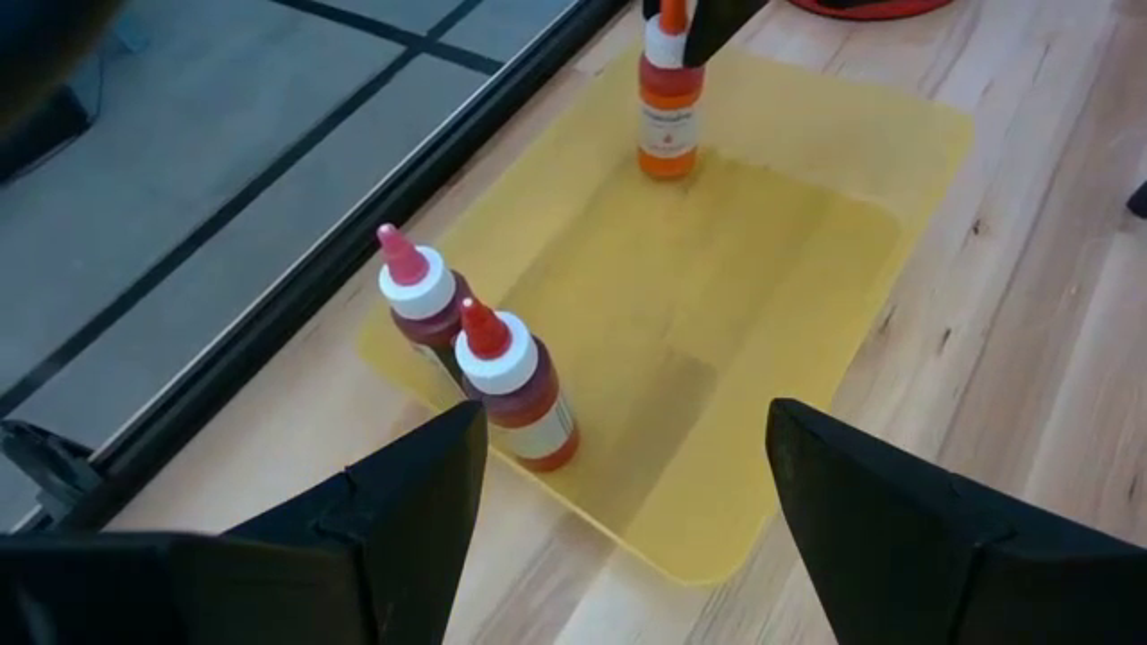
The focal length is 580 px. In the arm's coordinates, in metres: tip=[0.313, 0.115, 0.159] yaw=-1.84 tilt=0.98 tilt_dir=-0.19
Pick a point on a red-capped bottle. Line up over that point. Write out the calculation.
Red-capped bottle: at (499, 352)
Where the gripper would land: (650, 601)
Gap right in the picture ≈ -0.044 m
Gap up in the picture ≈ 0.059 m
Picture right, in the arm's axes = (cos(yaw), sin(yaw)) = (cos(-1.84), sin(-1.84)) = (-0.266, -0.964)
Picture up, in the arm's axes = (-sin(yaw), cos(yaw)) = (0.964, -0.266)
Move = gap right × picture right + gap up × picture up = -0.044 × (-0.266, -0.964) + 0.059 × (0.964, -0.266) = (0.069, 0.027) m
Goal = tip + move = (0.313, 0.115) + (0.069, 0.027) = (0.382, 0.142) m
Distance to move = √(0.069² + 0.027²) = 0.074 m
Lined up before the move (within 0.02 m)? 0.074 ≥ 0.02, so no
